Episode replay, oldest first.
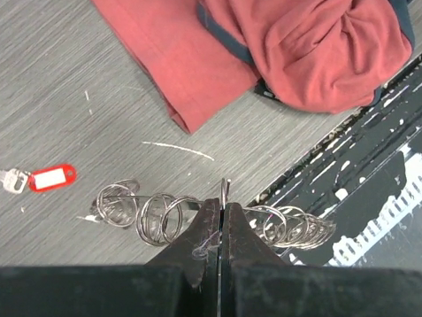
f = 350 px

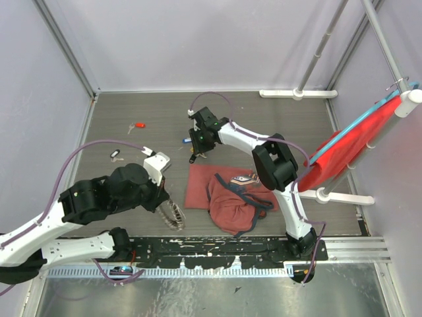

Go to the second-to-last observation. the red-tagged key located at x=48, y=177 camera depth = 14.2 in
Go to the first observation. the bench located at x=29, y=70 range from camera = 14.3 in
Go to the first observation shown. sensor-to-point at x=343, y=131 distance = 15.7 in
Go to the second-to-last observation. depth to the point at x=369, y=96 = 14.8 in
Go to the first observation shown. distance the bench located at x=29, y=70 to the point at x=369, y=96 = 14.2 in
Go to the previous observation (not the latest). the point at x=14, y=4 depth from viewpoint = 14.3 in
